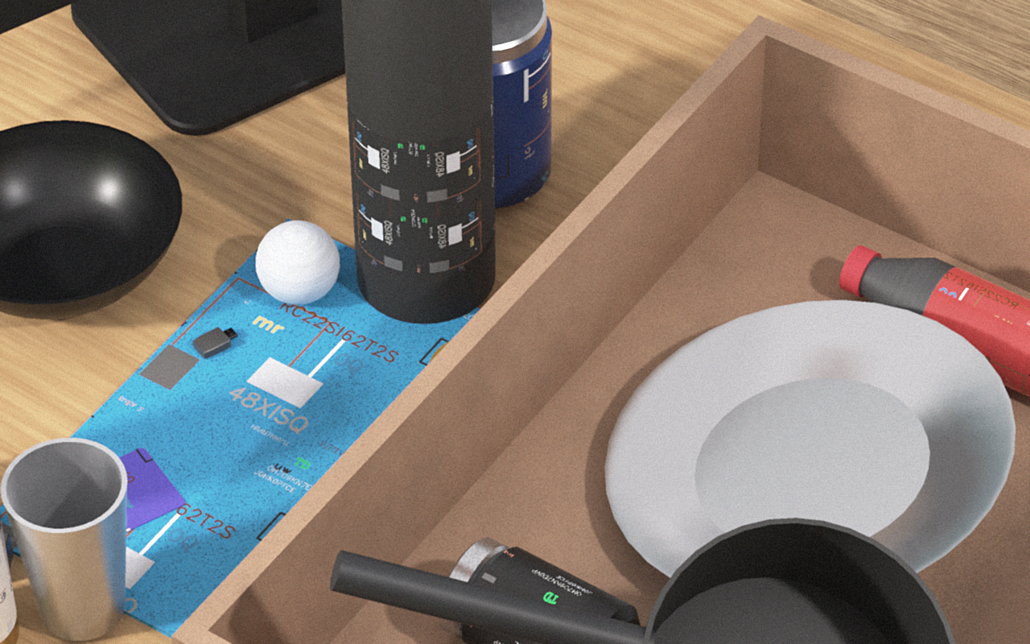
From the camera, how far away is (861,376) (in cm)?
210.8

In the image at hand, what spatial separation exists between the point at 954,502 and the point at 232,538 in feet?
1.386

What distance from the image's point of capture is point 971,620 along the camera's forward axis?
2.022m

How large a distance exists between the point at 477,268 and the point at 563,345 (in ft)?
0.281

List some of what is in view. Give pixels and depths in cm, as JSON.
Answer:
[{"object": "ball", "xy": [298, 262], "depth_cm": 216.3}, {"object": "plug", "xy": [214, 341], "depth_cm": 217.0}]

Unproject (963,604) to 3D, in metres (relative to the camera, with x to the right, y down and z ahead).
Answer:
(0.259, 0.163, 2.030)

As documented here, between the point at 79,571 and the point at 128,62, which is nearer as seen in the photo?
the point at 79,571

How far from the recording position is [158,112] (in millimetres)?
2318

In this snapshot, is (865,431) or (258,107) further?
(258,107)

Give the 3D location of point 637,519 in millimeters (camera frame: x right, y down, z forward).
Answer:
(72, 115, 2048)

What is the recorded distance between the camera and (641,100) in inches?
91.88

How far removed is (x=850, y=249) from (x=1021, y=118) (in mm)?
174

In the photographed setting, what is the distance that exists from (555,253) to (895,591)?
1.008ft

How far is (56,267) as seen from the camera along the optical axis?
222.3cm

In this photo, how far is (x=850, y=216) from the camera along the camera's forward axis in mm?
2252

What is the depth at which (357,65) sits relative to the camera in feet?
6.743

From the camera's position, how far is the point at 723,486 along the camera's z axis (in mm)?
2069

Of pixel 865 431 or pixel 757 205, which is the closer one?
pixel 865 431
